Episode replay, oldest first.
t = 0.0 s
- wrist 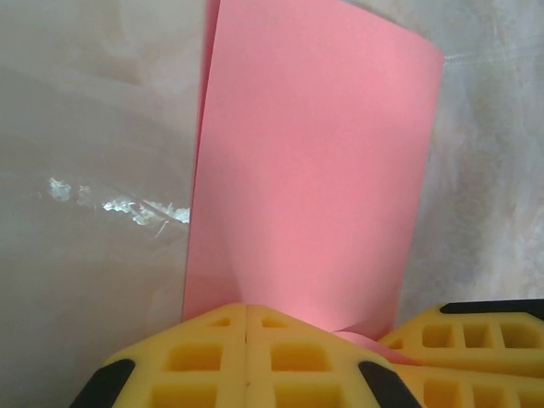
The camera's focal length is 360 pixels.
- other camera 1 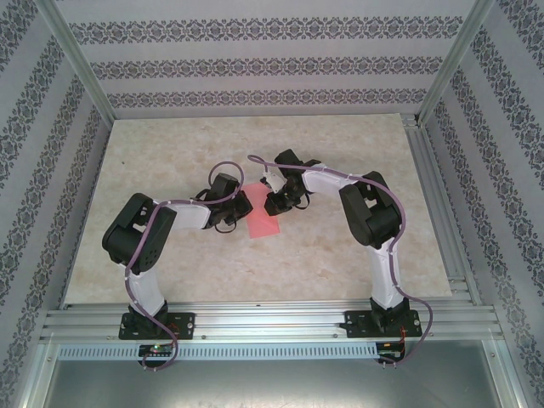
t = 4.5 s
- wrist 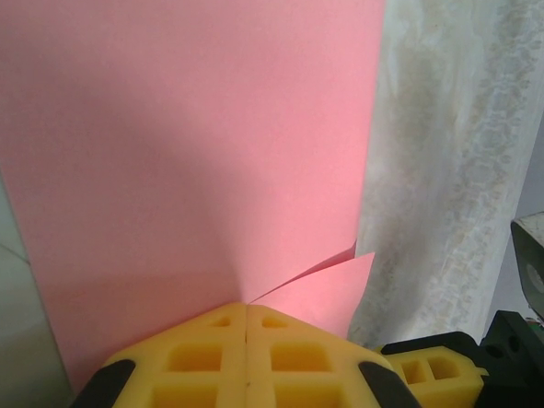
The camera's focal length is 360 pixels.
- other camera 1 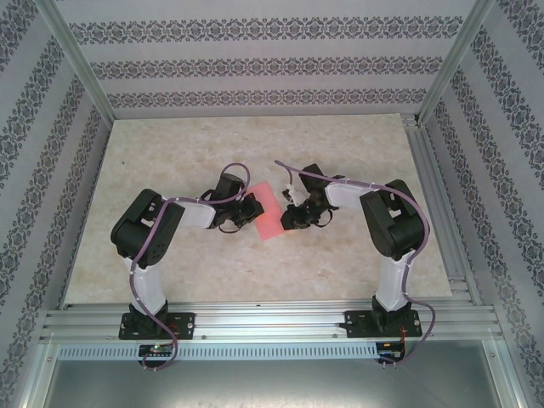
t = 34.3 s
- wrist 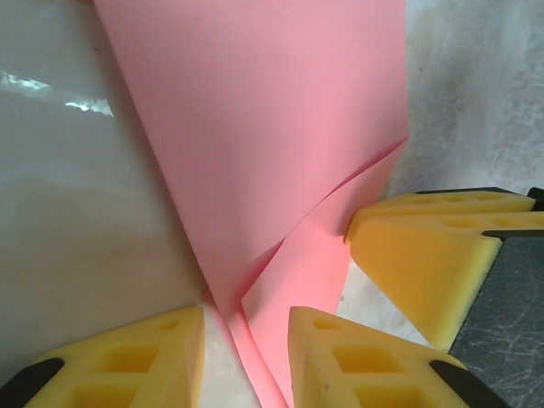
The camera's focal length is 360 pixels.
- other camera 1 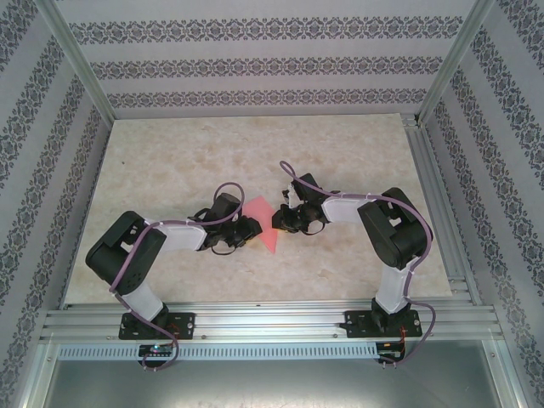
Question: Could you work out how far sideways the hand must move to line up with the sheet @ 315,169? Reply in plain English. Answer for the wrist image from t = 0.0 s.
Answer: It's 2.0 cm to the right.

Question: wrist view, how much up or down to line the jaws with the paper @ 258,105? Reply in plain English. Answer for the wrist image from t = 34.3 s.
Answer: Roughly 5.3 cm up.

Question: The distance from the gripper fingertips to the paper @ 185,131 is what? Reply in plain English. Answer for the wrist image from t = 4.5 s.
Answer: About 5.3 cm straight-line.

